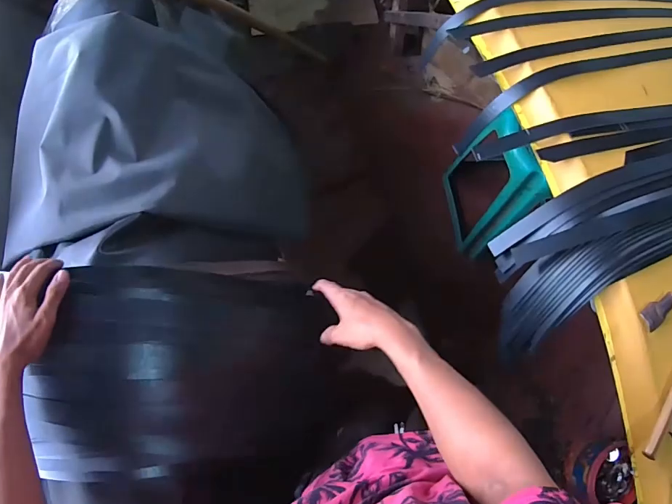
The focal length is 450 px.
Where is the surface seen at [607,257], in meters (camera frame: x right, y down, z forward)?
(0.427, -0.003, 0.609)

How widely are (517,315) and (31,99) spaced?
101.4 cm

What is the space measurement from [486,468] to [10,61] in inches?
63.11

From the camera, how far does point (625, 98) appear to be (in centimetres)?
67.6

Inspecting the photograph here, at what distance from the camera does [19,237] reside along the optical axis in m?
0.673

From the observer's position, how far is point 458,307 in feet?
4.267

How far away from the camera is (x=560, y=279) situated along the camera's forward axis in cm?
64.7

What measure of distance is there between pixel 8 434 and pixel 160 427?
24.7 centimetres

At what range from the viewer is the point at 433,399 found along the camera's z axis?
0.421 m

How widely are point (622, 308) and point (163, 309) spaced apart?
70.0cm

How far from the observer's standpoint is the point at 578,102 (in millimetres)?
679

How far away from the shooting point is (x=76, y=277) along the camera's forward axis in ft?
1.663

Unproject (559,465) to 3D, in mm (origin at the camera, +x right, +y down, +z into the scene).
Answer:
(750, 681, 1214)

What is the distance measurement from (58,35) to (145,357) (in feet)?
2.282

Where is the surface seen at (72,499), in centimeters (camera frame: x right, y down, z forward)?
(-37.1, 33.8, 47.3)

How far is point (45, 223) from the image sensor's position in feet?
2.066

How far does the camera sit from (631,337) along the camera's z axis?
0.589 m

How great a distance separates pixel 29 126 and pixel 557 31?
1047 millimetres
